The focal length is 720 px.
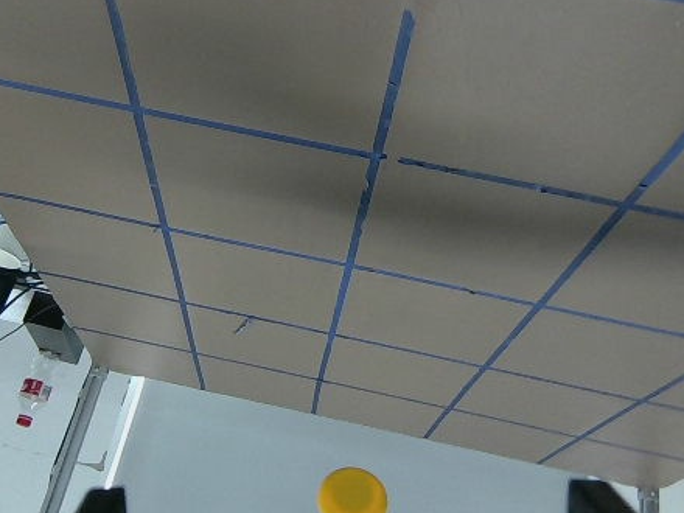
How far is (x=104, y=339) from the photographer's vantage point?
4.423 feet

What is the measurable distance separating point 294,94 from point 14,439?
2.256 meters

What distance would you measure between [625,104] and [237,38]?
31.5 cm

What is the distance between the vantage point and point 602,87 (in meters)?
0.573

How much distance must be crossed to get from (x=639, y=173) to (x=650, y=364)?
0.439 m

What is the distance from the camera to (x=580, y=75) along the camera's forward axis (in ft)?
1.854

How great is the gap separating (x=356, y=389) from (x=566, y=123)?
81.4 centimetres

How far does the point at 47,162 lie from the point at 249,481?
1882 millimetres

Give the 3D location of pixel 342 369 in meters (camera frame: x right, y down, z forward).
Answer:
(0.001, 0.194, 1.253)

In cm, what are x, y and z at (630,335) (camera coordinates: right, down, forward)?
(36.1, 9.8, 94.1)

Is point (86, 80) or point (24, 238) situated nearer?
point (86, 80)

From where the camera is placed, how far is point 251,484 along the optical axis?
2.475m

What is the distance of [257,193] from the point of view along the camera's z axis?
2.610 feet

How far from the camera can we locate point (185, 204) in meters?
0.844

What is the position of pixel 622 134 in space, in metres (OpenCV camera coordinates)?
(0.232, -0.102, 0.616)

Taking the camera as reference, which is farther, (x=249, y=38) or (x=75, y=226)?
(x=75, y=226)

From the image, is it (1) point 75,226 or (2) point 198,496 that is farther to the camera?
(2) point 198,496

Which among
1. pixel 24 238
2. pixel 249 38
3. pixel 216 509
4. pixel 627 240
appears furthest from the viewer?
pixel 216 509

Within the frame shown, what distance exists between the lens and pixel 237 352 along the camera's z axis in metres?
1.274

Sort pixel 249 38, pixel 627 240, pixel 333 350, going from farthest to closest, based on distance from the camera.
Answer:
pixel 333 350 → pixel 627 240 → pixel 249 38

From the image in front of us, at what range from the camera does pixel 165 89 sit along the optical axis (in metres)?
0.661

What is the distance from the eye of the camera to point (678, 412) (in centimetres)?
114.0

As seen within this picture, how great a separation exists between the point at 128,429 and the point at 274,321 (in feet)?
5.355
